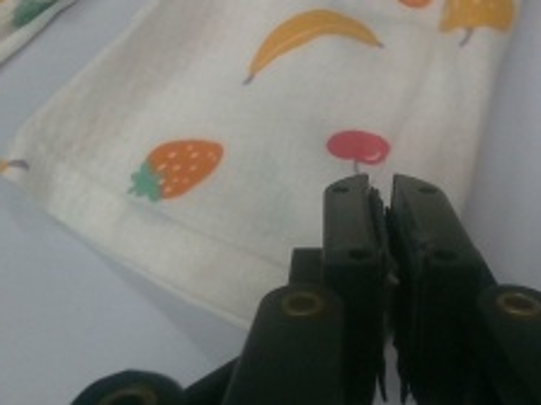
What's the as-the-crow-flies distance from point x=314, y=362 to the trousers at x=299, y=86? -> approx 122 millimeters
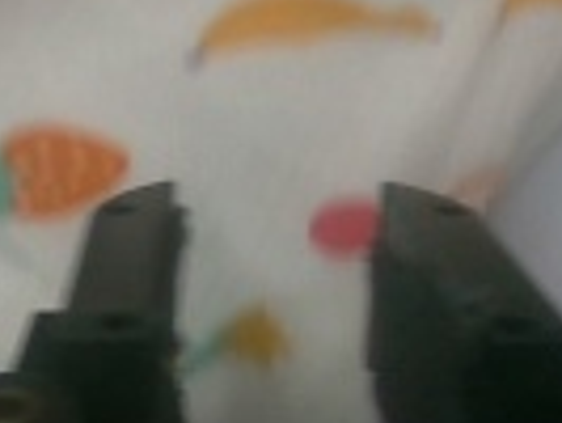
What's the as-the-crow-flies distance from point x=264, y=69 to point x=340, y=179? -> approx 29 millimeters
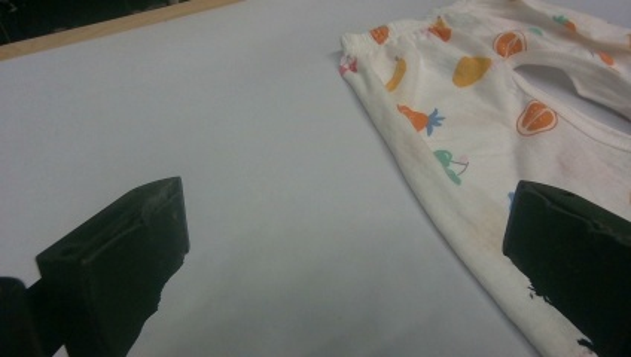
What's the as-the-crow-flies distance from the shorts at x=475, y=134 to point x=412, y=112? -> approx 44 millimeters
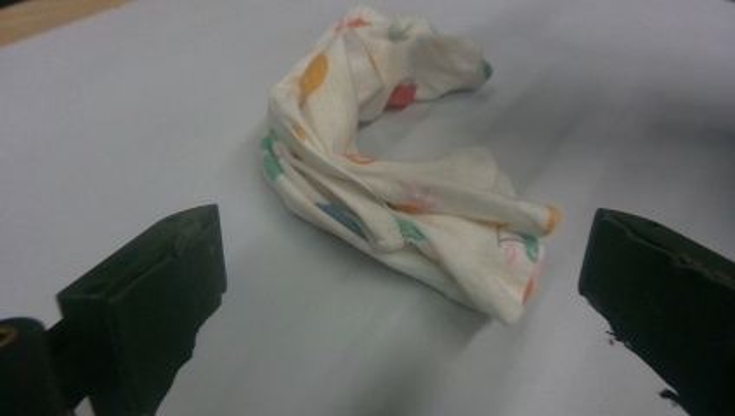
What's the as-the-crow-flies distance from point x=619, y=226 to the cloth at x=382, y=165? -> approx 91 millimeters
